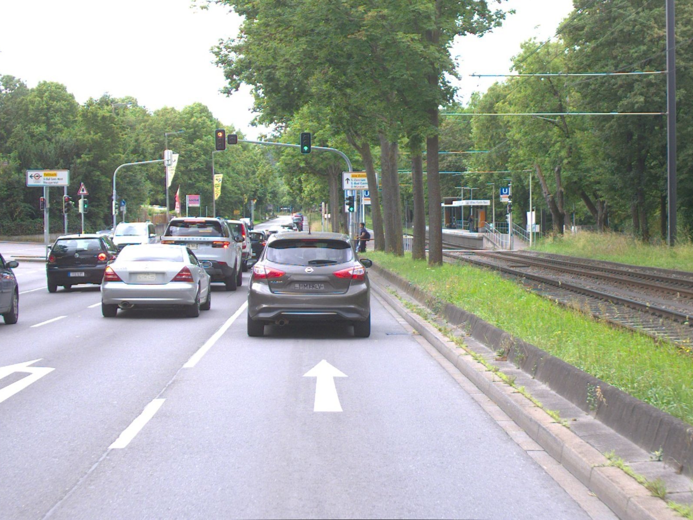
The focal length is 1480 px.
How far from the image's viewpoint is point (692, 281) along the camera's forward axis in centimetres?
4209

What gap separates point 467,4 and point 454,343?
27.3 metres

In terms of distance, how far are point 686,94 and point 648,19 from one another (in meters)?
6.47

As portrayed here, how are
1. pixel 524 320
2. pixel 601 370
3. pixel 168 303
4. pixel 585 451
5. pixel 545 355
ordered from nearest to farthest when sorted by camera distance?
pixel 585 451
pixel 601 370
pixel 545 355
pixel 524 320
pixel 168 303

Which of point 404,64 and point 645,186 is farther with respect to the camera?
point 645,186

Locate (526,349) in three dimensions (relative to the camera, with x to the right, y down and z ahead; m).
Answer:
(1.78, 0.87, 14.68)

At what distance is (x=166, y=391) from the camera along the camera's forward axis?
1435 cm

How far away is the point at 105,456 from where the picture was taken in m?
10.4

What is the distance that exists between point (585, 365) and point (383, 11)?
88.4 feet

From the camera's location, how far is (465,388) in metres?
14.8

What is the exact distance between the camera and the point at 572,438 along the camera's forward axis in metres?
10.3

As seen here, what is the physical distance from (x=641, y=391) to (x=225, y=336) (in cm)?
1114

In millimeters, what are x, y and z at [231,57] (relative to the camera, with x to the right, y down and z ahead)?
(-3548, -6184, 45605)

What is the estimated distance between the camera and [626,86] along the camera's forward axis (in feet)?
208

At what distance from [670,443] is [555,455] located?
4.93 ft

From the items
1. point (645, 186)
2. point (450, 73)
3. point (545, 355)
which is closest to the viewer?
point (545, 355)

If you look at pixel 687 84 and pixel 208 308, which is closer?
pixel 208 308

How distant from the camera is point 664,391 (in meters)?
11.1

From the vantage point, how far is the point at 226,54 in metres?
45.5

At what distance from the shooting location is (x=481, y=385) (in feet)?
50.1

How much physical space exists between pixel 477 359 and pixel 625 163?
50.7m

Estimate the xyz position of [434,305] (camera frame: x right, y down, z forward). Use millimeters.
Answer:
(1647, 851, 27913)

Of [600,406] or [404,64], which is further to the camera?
[404,64]
